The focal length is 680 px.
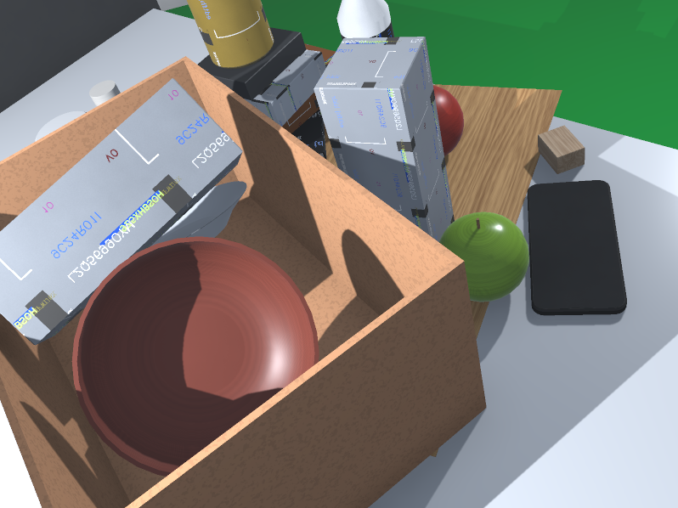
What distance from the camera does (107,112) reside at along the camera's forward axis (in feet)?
2.04

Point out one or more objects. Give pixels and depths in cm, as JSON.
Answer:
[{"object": "block", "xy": [561, 149], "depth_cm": 65.4}, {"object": "box", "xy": [388, 126], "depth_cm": 49.9}, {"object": "bowl", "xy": [187, 347], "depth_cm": 47.7}]

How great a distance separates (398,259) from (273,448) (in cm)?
15.9

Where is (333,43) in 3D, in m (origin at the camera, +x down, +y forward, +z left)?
(-0.757, 2.454, 0.020)

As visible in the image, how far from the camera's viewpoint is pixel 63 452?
441 millimetres

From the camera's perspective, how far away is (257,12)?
72.5 centimetres

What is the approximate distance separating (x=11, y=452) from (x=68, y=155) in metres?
0.27

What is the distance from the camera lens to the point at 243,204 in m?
0.74

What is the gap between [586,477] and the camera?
18.30 inches

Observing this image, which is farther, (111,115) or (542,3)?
(542,3)

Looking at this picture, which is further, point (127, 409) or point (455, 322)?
point (127, 409)

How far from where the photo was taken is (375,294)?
567 millimetres

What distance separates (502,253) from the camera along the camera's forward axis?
53.4 cm

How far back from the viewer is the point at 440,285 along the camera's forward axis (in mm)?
394

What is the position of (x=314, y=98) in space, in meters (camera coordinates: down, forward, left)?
(-0.182, 0.799, 0.028)

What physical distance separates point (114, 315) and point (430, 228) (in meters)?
0.27

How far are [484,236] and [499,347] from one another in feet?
0.30

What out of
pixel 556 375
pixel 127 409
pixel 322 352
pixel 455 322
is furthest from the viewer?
pixel 322 352
